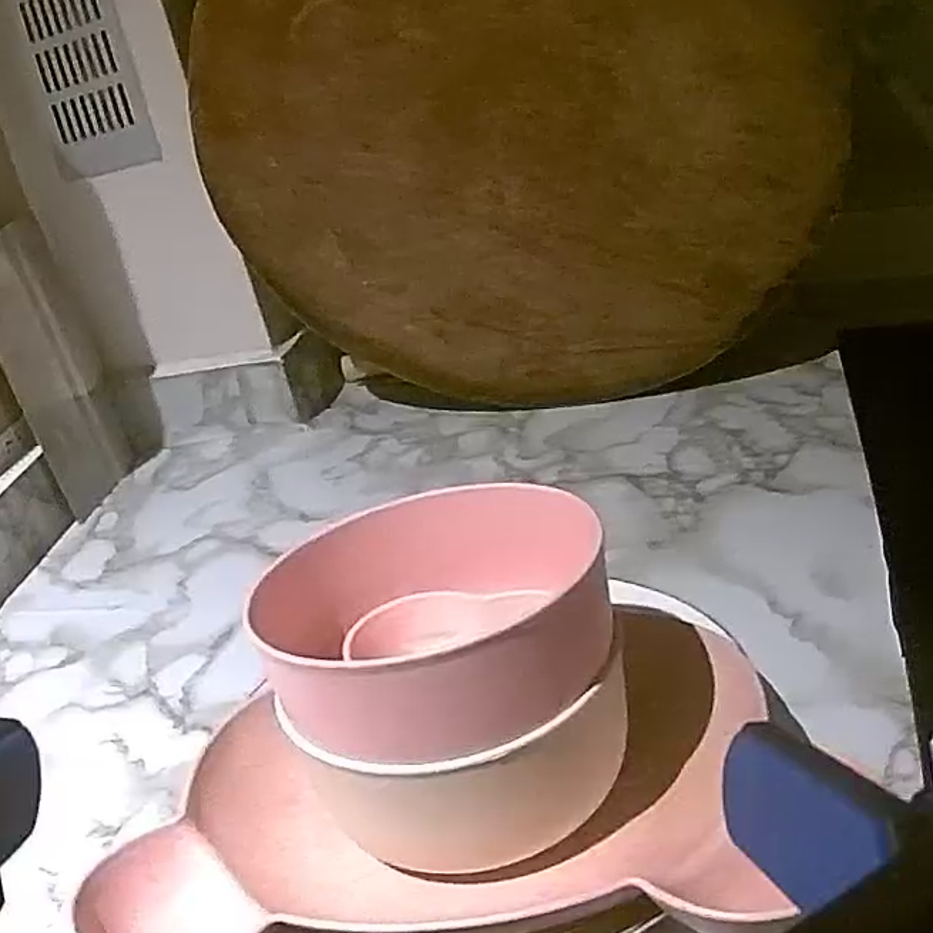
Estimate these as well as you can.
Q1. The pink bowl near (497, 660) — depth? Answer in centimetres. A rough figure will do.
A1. I'd say 28cm.

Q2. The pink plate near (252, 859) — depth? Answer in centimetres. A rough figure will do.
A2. I'd say 34cm.

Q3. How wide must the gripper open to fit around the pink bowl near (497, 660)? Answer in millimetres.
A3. Around 99mm across.

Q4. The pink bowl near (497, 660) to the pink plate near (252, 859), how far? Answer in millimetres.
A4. Just about 125mm.

